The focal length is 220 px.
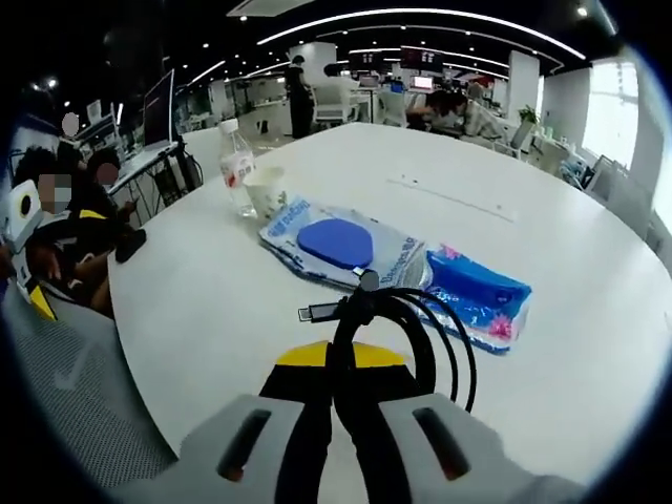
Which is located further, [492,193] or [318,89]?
[318,89]

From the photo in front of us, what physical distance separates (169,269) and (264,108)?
209.28 inches

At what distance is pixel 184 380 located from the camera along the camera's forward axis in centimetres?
16.0

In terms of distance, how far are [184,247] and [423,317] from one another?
394mm

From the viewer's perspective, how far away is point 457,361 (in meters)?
0.17

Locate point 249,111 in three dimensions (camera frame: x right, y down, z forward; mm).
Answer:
(-2398, -3583, 4708)

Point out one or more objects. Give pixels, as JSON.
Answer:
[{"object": "coiled black cable", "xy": [404, 326]}]

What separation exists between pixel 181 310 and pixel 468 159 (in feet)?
2.68

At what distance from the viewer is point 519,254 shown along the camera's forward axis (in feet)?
0.89

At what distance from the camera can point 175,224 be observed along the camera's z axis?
1.292 feet

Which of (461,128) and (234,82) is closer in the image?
(461,128)

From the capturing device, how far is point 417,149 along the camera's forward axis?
0.64 m

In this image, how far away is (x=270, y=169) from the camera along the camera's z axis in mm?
340

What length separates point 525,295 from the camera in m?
0.17

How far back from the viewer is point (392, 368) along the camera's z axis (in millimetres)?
79

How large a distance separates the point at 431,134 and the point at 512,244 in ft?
2.42

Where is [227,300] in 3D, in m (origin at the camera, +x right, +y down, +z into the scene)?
(-0.140, 0.066, 0.244)
